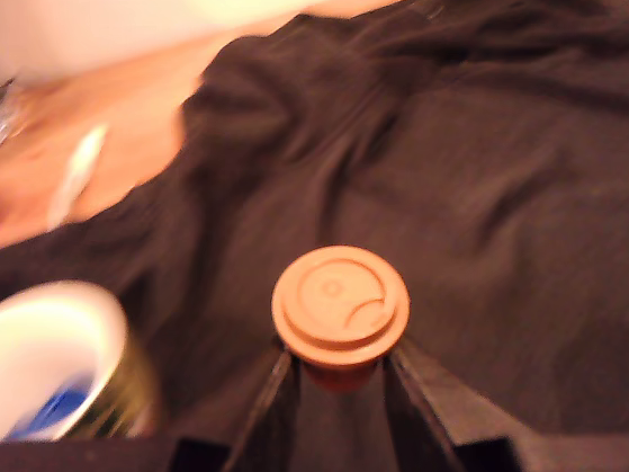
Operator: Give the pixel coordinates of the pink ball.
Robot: Not found
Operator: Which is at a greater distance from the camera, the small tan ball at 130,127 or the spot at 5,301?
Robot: Not in view
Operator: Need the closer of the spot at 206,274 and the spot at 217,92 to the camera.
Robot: The spot at 206,274
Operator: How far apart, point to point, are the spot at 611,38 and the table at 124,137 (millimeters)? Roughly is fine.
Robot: ~452 millimeters
